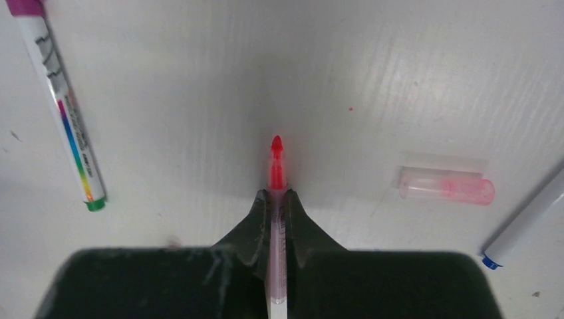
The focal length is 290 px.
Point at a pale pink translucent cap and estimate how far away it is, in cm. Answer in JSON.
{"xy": [453, 189], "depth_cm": 13.9}
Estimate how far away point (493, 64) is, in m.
0.12
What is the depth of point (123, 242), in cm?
18.2
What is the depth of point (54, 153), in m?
0.16
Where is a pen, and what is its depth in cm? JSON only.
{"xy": [87, 171], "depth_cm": 15.3}
